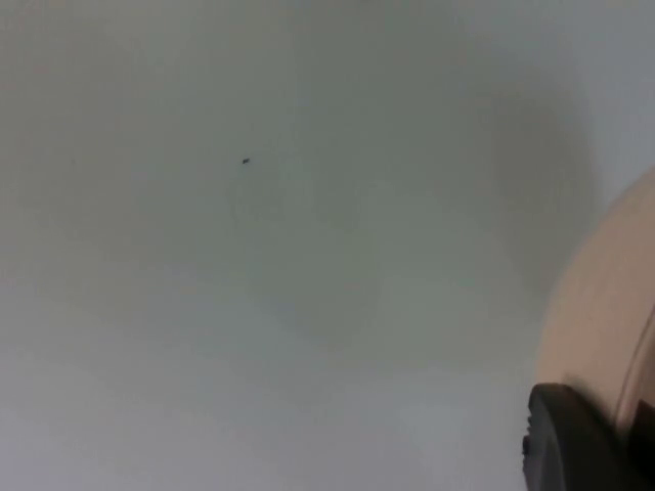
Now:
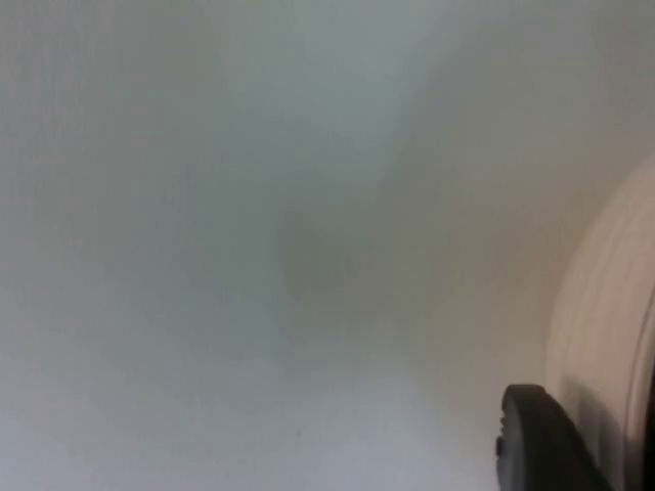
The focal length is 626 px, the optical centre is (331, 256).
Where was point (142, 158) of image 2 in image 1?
out of view
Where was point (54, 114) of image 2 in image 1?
out of view
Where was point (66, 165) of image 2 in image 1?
out of view
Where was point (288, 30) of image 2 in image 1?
out of view
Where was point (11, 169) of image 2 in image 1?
out of view
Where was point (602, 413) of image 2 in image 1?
moved
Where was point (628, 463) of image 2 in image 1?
on the gripper
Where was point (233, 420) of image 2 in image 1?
[23, 154]
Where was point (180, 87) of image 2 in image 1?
out of view
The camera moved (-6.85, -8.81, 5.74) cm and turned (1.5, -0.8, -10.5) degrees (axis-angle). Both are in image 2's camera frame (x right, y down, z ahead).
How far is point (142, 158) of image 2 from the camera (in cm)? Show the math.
Match in image 1: out of view, so can't triangulate
Estimated depth ≈ 14.9 cm
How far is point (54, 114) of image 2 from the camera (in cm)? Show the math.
Match in image 1: out of view, so can't triangulate
Estimated depth ≈ 14.4 cm
